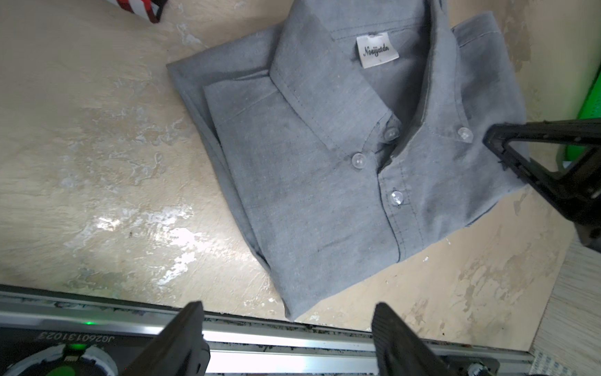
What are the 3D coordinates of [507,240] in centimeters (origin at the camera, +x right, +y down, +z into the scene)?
(37.6, 9.0, 44.8)

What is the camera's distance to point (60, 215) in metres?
0.15

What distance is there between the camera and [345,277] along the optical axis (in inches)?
8.38

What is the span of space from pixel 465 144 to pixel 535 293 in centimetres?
55.8

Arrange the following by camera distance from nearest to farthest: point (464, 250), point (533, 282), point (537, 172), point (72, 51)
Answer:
1. point (72, 51)
2. point (537, 172)
3. point (464, 250)
4. point (533, 282)

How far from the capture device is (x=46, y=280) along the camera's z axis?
15.0 cm

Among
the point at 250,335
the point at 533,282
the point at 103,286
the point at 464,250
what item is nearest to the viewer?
the point at 103,286

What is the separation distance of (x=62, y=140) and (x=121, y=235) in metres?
0.07

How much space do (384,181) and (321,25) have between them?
0.13 m

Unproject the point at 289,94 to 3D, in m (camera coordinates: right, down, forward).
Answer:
(-0.009, -0.064, 0.168)

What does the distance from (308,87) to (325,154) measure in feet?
0.16

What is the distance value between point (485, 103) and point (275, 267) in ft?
0.75

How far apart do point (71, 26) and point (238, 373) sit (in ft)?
0.99

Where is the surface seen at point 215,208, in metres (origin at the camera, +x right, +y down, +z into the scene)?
(-0.073, 0.016, 0.194)

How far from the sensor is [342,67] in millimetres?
164

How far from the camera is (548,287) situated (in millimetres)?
581

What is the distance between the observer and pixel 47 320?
15.3 cm

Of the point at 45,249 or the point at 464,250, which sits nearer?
the point at 45,249

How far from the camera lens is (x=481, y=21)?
0.21 m

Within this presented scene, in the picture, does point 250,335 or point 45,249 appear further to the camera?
point 250,335

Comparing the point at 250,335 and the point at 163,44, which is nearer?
the point at 163,44

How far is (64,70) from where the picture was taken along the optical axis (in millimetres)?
136

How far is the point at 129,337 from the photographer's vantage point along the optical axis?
0.18 meters
